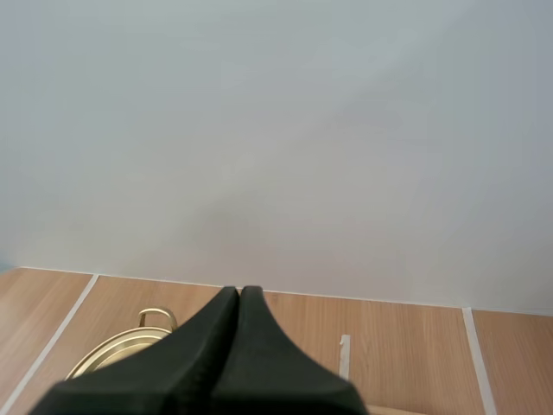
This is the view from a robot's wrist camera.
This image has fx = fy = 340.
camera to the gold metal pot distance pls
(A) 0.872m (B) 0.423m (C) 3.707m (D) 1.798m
B
